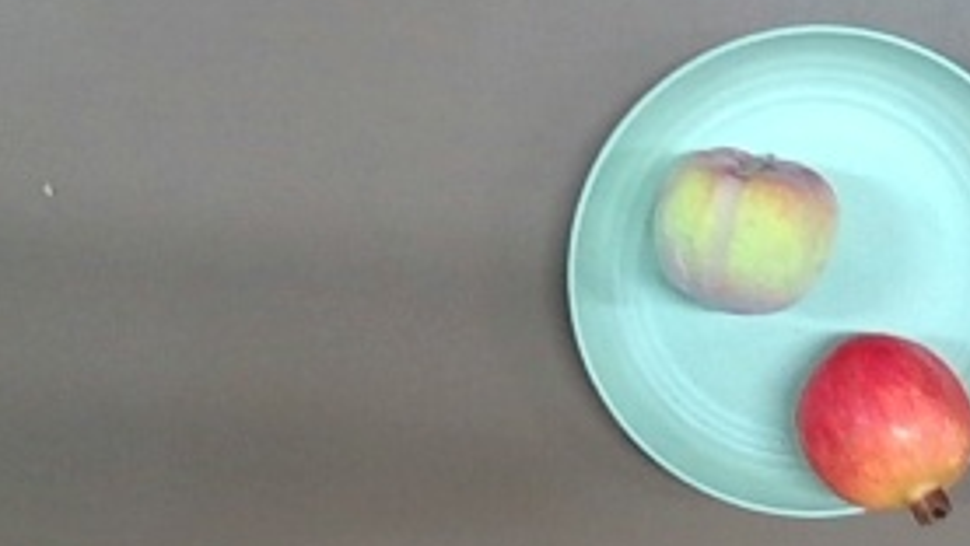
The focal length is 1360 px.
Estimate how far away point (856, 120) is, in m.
0.617
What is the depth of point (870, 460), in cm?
57.6
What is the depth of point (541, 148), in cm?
63.3
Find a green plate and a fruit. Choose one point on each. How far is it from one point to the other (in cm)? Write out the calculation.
Green plate: at (947, 243), depth ≈ 62.5 cm
Fruit: at (887, 418), depth ≈ 57.5 cm
Difference in the image plane ≈ 8.5 cm
Depth difference = 62.5 − 57.5 = 5.0 cm
Total distance = √(difference in the image plane² + depth difference²) = √(8.5² + 5.0²) = 9.9 cm
